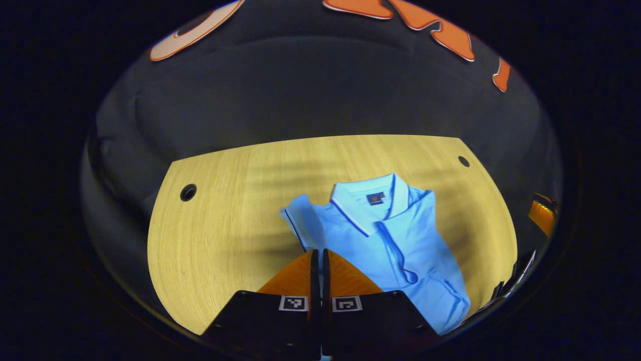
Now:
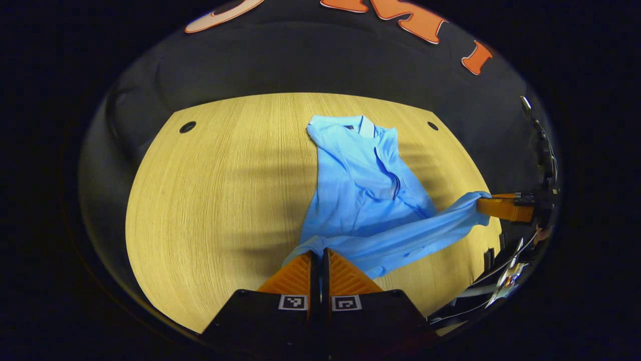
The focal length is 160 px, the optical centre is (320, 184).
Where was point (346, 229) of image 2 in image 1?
hidden
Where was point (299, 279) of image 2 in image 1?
on the gripper
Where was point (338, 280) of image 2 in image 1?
on the gripper
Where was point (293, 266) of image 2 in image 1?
on the gripper
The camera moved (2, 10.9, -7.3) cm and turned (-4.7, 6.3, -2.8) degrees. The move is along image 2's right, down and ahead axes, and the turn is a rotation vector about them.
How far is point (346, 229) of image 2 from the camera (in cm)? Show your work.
Match in image 1: hidden, so can't triangulate
Estimated depth ≈ 23.2 cm
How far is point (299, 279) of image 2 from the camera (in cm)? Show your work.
Match in image 1: it moves with the camera, so can't triangulate
Estimated depth ≈ 9.4 cm
